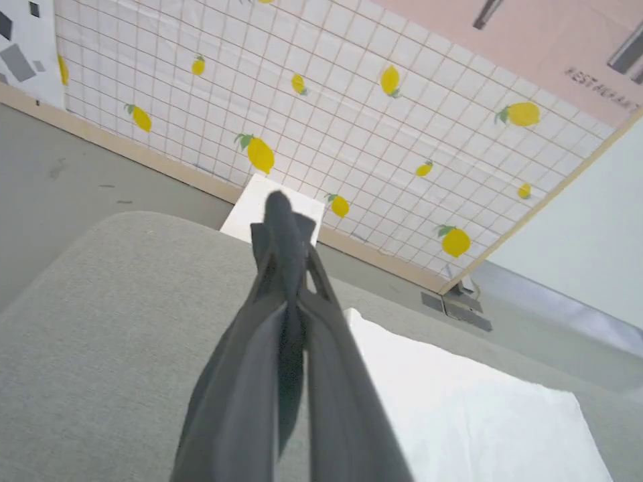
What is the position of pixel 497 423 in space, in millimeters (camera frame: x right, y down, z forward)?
(202, 210, 404)

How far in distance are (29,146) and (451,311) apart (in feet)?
4.512

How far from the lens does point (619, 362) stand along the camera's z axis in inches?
50.29

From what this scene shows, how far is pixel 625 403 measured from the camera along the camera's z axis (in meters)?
0.560

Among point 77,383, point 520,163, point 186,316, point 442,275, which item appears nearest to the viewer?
point 77,383

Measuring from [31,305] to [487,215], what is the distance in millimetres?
954

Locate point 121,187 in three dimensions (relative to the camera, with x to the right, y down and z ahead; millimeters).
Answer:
(-577, -157, 880)

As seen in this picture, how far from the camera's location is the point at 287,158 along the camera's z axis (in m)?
0.874

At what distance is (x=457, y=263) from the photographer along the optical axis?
1027mm

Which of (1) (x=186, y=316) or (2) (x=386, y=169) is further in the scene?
(2) (x=386, y=169)

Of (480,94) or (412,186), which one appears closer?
(480,94)

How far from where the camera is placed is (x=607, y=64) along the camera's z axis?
663 mm

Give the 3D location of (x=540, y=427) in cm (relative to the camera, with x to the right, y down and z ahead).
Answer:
(26.4, 22.6, 42.8)

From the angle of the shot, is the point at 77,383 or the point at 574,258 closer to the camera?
the point at 77,383

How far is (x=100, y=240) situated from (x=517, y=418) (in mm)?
540

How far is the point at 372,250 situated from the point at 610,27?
2.314 ft

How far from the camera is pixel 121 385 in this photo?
10.44 inches

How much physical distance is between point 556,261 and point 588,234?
0.131 m

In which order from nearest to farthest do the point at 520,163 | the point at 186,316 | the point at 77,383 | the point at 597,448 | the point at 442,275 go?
the point at 77,383 < the point at 186,316 < the point at 597,448 < the point at 520,163 < the point at 442,275

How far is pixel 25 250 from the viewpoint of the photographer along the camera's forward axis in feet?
2.126

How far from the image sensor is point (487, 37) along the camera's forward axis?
2.142 feet

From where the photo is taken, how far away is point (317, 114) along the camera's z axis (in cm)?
78.5

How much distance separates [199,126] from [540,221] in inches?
41.94
